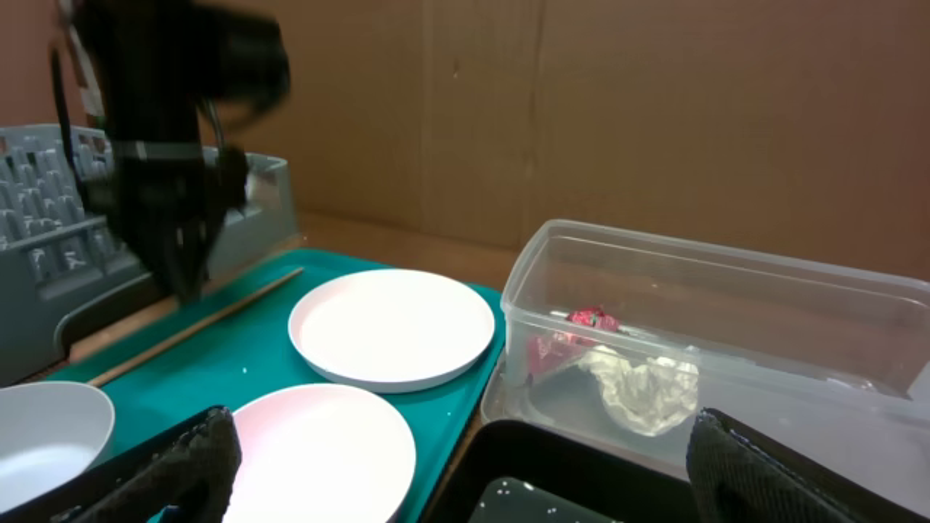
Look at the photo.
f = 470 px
The approach-axis offset between the TCP and the large white plate near (393, 326) is 30.9cm.
From the hand's current position, the chopstick near (230, 310) is to the left.
In the photo, the large white plate near (393, 326) is found to the left of the gripper.
The axial distance from the jaws to the chopstick near (230, 310) is 32.5cm.
